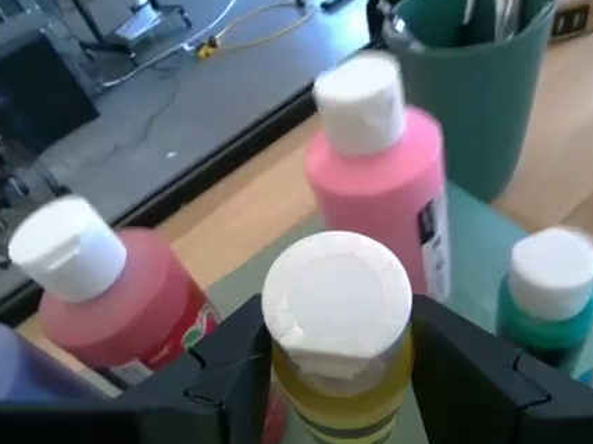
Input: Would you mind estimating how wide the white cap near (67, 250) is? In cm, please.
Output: 3.3 centimetres
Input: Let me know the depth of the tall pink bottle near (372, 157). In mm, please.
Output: 149 millimetres
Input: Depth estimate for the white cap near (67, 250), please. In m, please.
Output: 0.131 metres
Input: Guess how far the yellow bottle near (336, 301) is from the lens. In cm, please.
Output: 8.0 centimetres
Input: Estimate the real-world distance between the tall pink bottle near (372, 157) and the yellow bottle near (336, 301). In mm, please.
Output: 81 millimetres
